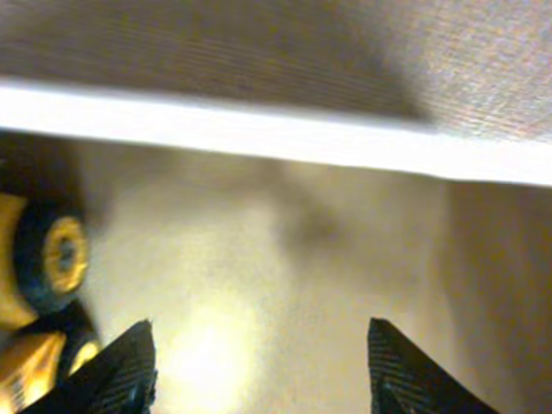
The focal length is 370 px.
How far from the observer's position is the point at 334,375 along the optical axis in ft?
0.47

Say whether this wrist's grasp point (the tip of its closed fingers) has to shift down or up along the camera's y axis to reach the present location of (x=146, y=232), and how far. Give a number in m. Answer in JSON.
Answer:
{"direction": "up", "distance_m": 0.026}

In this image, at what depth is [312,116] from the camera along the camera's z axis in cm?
12.4

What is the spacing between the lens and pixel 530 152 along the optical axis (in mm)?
132

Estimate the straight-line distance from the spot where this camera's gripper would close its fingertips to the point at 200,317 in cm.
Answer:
4.5

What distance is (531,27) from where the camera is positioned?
124 millimetres

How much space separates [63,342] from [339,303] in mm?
92

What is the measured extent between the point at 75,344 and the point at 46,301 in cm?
2.3

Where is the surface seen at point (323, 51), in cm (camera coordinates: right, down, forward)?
(1.5, -5.0, 12.0)

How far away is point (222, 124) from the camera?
0.12m

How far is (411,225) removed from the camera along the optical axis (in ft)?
0.43

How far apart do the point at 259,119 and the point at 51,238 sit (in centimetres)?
7.2

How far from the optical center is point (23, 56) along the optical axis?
112 millimetres

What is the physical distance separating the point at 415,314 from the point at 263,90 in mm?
94

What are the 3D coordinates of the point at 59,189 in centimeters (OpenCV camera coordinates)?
(-7.3, -0.6, 12.0)

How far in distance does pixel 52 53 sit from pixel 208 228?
75mm

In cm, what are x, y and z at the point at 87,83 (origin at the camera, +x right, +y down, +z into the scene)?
(-6.0, -4.0, 11.5)

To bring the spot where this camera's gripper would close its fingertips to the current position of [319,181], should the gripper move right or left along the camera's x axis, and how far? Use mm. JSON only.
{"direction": "right", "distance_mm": 21}

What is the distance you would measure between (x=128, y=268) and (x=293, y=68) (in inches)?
3.47

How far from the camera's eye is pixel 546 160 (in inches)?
5.22

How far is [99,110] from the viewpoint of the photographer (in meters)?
0.12

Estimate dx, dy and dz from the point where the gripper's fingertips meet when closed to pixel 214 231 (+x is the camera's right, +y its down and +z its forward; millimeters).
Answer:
(-15, -26, 34)
